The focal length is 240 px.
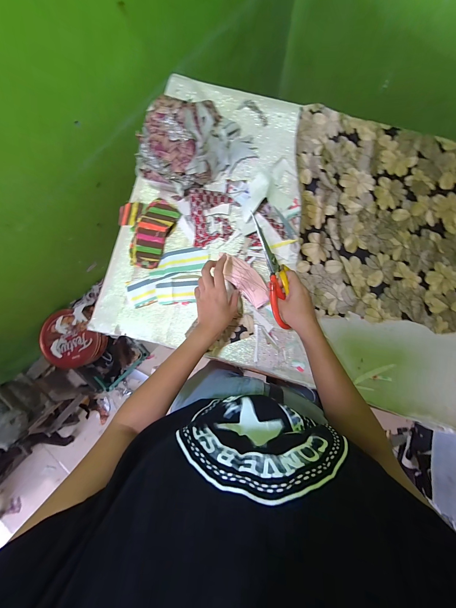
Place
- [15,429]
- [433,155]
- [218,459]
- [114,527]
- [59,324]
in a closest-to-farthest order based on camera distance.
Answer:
[114,527], [218,459], [433,155], [15,429], [59,324]

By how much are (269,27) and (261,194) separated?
78.3cm

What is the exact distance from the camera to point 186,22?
2.025ft

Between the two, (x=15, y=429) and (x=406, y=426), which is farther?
(x=406, y=426)

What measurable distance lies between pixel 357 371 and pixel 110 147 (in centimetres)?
88.0

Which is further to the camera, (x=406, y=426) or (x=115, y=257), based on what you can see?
(x=406, y=426)

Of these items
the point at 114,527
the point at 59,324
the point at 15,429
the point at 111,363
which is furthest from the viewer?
the point at 111,363

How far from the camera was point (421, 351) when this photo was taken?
0.494m

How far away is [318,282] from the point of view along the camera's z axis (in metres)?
0.513

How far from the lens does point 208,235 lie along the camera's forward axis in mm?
535

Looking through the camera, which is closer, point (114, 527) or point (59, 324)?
point (114, 527)

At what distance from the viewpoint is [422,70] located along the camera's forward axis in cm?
84.3

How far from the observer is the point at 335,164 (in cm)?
53.3

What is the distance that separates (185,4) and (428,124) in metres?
0.924

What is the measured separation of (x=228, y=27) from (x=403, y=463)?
177.8cm

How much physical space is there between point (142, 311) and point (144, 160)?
306 mm

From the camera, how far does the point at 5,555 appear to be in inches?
5.48

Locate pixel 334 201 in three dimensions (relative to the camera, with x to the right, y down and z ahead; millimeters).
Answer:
(218, -211, 500)

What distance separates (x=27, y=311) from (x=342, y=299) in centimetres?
115.9

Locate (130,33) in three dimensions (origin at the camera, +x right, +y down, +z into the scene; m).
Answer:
(-0.218, -0.609, 0.550)

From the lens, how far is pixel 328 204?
0.505 m

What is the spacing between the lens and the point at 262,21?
0.786m

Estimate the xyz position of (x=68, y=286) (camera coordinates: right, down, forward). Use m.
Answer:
(-0.694, -0.077, 1.060)
